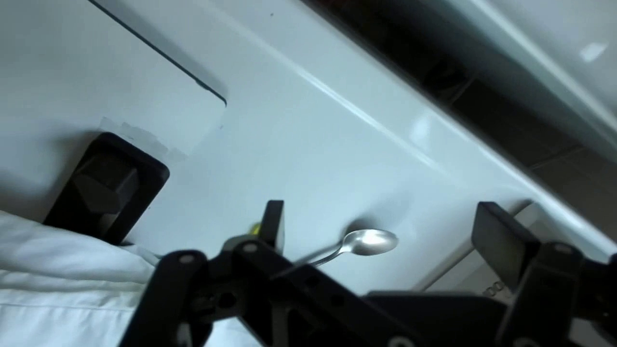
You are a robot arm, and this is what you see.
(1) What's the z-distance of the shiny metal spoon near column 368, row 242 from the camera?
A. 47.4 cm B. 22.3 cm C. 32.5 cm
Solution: C
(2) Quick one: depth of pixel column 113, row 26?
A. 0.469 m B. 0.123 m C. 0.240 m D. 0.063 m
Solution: C
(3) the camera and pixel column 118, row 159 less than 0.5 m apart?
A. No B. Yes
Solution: B
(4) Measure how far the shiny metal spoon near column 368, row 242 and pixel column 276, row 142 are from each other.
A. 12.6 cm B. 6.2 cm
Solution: A
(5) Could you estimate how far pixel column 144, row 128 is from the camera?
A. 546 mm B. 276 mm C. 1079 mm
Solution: B
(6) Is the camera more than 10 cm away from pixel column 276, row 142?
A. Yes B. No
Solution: A
